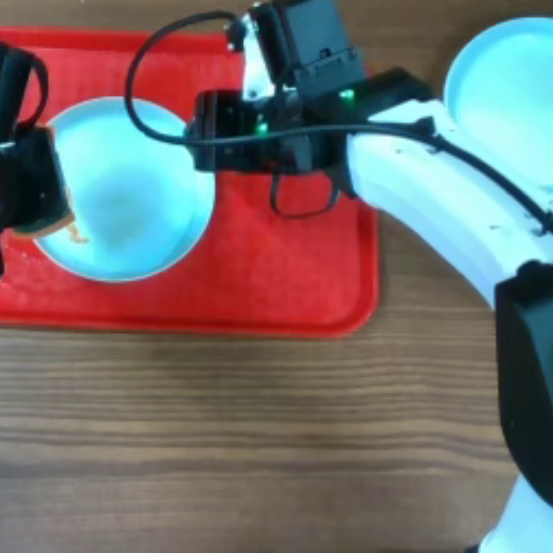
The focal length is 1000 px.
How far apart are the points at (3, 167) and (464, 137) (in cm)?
29.3
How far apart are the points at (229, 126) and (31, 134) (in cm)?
17.4
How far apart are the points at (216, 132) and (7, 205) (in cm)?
20.3
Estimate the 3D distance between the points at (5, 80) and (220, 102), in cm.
23.8
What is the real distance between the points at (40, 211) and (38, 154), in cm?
4.1
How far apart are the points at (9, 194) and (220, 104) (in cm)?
21.2
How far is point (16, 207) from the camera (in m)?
0.702
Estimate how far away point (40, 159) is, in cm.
71.5
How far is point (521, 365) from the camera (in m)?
0.481
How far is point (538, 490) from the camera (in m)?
0.517
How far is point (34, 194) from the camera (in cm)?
71.8
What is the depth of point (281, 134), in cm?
75.3
